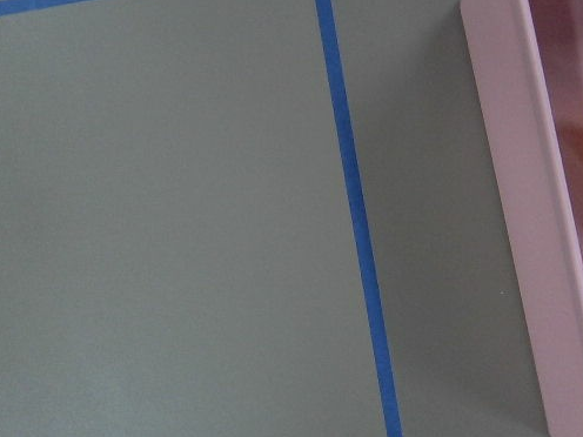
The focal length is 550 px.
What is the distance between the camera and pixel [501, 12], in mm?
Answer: roughly 277 millimeters
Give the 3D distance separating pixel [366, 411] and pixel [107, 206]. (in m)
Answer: roughly 0.22 meters
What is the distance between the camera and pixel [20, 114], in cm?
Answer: roughly 35 centimeters
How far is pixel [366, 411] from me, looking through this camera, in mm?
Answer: roughly 368 millimeters
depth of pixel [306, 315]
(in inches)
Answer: roughly 14 inches
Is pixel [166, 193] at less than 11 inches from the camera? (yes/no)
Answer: no
